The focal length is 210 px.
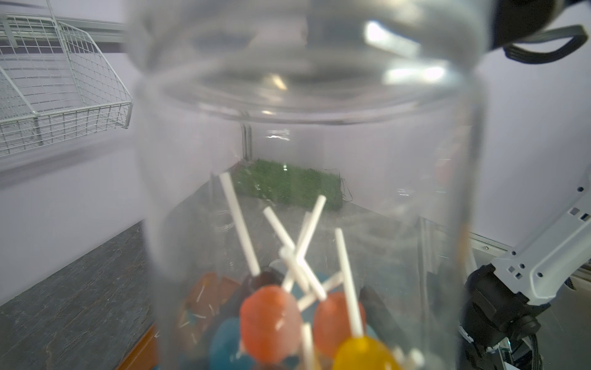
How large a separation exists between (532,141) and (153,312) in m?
0.880

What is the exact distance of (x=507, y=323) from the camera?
11.96 inches

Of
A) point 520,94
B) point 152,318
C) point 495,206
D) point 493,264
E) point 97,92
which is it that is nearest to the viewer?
point 493,264

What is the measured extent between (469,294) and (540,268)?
10.8 cm

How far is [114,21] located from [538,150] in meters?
0.960

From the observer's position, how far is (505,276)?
0.299m

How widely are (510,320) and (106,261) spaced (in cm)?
72.4

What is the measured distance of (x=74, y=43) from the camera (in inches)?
14.09

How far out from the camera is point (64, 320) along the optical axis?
344 millimetres

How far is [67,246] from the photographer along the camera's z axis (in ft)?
1.423

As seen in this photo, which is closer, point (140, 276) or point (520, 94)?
point (140, 276)

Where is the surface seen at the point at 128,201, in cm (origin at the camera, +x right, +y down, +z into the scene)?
(-42.3, 4.3, 51.7)

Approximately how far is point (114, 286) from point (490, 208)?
924 mm

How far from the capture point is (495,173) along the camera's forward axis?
0.548 meters

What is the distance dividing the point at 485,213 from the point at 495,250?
3.83 inches

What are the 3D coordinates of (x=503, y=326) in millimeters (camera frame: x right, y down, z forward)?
(304, 200, 307)

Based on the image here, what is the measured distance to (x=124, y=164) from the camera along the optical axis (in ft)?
1.614

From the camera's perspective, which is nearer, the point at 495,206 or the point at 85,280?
the point at 85,280

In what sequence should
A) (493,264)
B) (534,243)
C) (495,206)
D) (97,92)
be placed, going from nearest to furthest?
(534,243), (493,264), (97,92), (495,206)

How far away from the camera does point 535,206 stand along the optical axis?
0.542 m

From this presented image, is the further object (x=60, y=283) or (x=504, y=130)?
(x=504, y=130)

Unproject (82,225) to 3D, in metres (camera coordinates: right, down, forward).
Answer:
(-0.467, 0.086, 0.449)

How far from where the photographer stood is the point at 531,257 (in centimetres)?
27.6
